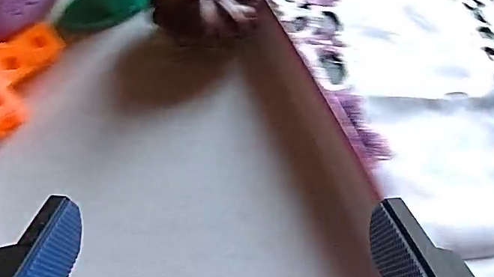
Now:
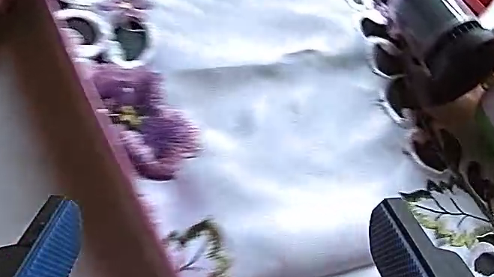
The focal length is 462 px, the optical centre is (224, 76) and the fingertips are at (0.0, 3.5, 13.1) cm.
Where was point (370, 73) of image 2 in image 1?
out of view
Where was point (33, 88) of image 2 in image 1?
[264, 94]
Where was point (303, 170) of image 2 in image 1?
[458, 178]
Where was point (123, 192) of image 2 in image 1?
[342, 179]
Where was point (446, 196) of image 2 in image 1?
out of view
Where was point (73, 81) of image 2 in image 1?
[312, 92]
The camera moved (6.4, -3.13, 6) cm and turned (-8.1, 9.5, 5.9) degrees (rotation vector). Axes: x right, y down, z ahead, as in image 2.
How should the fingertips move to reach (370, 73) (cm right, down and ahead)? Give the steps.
In image 1: out of view, so can't triangulate
Estimated depth ≈ 25.0 cm
Right of the camera ≈ 8.2 cm
Down from the camera ≈ -0.2 cm
From the fingertips = (right, down, depth) − fingertips = (8.2, -0.2, 25.0) − (0.0, 3.5, 13.1) = (8.2, -3.7, 11.9) cm
Between the fingers? no
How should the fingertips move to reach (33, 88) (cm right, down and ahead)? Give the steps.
In image 1: (264, 94)
Lens distortion: too large to triangulate
Estimated depth ≈ 19.8 cm
Right of the camera ≈ -8.7 cm
Down from the camera ≈ 0.5 cm
From the fingertips = (right, down, depth) − fingertips = (-8.7, 0.5, 19.8) − (0.0, 3.5, 13.1) = (-8.7, -3.0, 6.7) cm
Between the fingers? no
